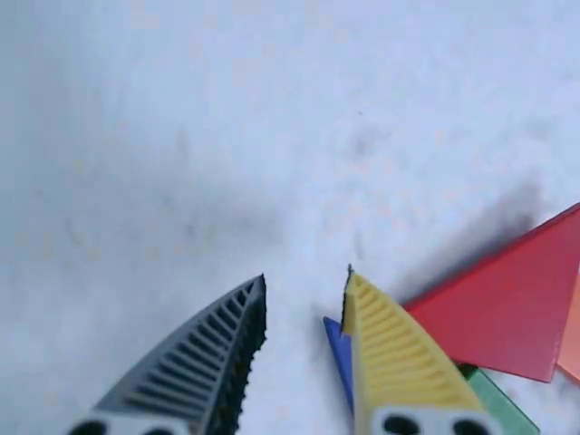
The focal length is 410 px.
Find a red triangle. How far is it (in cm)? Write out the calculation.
Pixel: (507, 317)
Opposite edges: (491, 254), (555, 364)
Span in the image = sqrt((555 - 491)**2 + (364 - 254)**2) = 127 px
True span ~ 4.4 cm
Distance from the camera = focal length * true span / span in the image = 410 * 4.4 / 127 = 14.2 cm
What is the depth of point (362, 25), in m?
0.16
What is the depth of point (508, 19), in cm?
16.2
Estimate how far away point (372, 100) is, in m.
0.16
